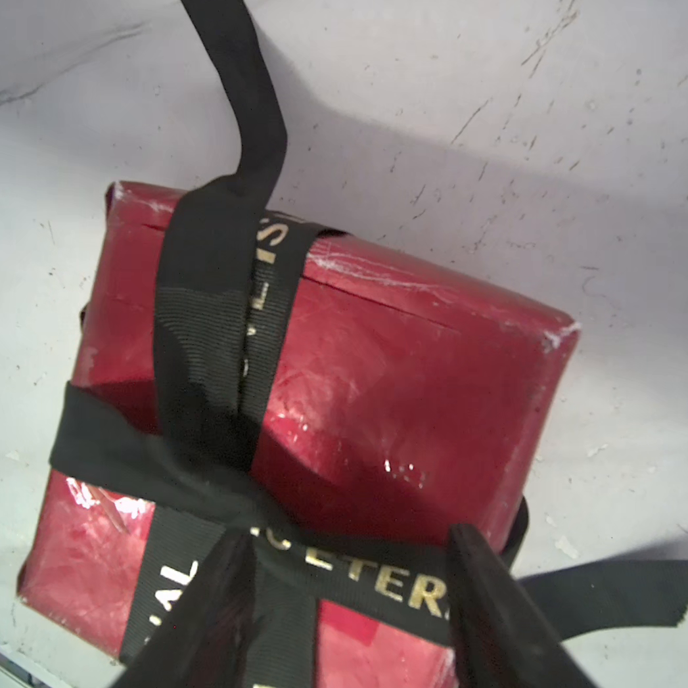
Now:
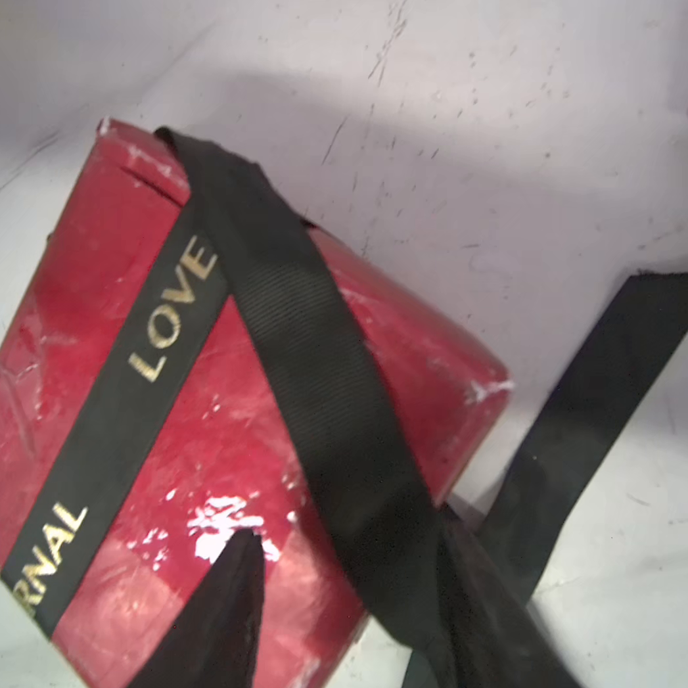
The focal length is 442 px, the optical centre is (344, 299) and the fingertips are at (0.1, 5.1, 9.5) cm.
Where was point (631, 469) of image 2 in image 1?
[687, 503]
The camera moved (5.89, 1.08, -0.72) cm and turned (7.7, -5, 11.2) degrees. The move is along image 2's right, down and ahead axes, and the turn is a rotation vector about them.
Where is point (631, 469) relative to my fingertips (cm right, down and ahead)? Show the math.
Same point in image 1: (687, 503)
Lens distortion: small
With the camera's turn undone = (687, 503) rotated by (-7.7, 5, -11.2) degrees = (826, 513)
Shift in x = 826 - 631 = 195 px
Pixels from centre = 826 - 344 = 482 px
Depth = (focal length * move right - pixels from centre * move ahead) / shift = (442 * 5.89 - 482 * (-0.72)) / 195 = (2603.38 - (-347.04)) / 195 = 2950.42 / 195 = 15.1 cm
Right of the camera ~ 9.8 cm
Down from the camera ~ 5.4 cm
Offset = (right, down, depth) - fingertips = (9.8, 5.4, 15.1) - (0.1, 5.1, 9.5) = (9.7, 0.3, 5.6) cm
Between the fingers? no
